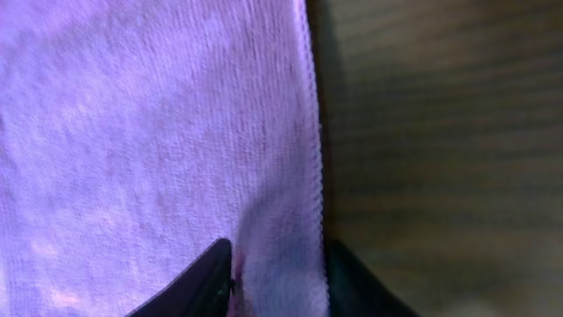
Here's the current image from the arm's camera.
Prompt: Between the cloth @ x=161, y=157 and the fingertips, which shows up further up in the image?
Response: The cloth @ x=161, y=157.

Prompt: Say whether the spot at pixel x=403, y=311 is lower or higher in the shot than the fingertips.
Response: Lower.

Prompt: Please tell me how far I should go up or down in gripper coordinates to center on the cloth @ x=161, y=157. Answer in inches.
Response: 0.8 inches up.

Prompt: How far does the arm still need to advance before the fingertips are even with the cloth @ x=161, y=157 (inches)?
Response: 1.5 inches.

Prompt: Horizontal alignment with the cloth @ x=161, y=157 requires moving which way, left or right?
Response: Left.

